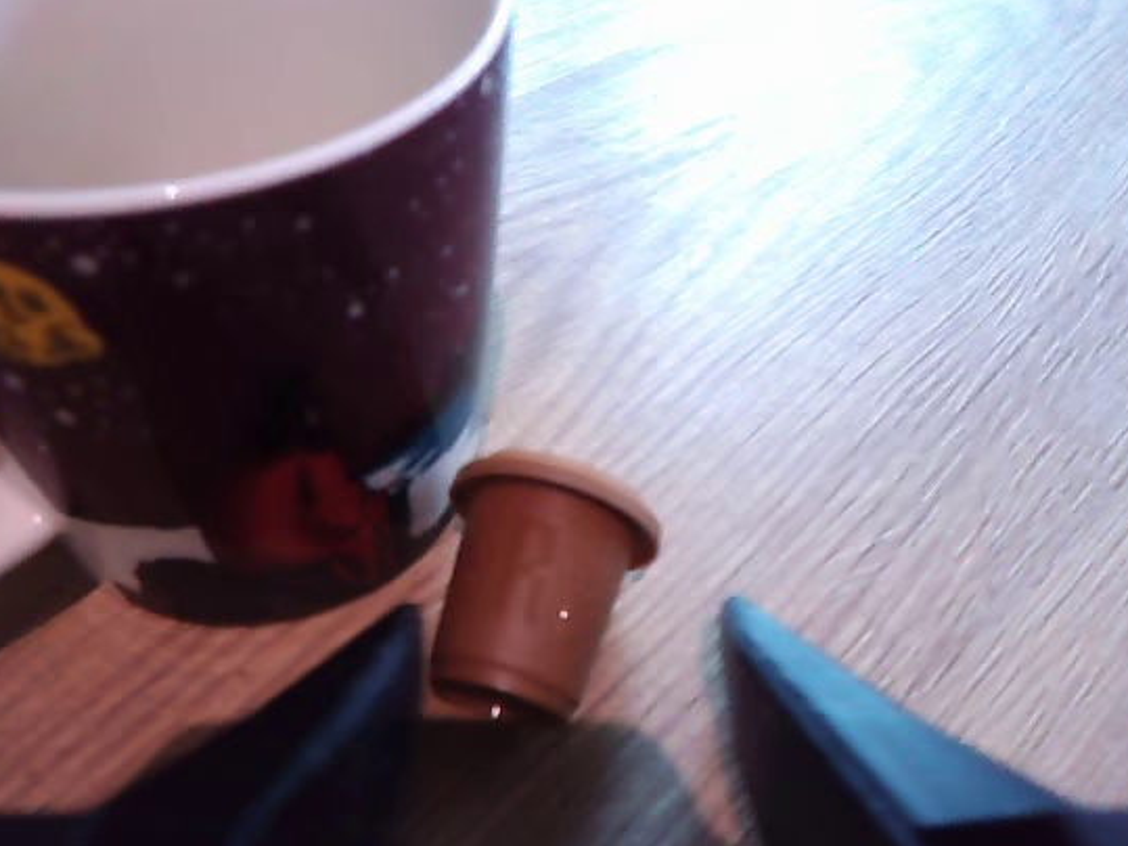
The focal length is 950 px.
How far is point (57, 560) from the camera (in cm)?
15.2
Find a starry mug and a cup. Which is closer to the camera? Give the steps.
Starry mug: pixel (176, 197), depth ~ 7.8 cm
Cup: pixel (557, 532), depth ~ 11.1 cm
Comparison: 7.8 < 11.1
Closer: starry mug
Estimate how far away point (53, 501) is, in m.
0.12
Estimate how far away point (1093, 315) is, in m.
0.19
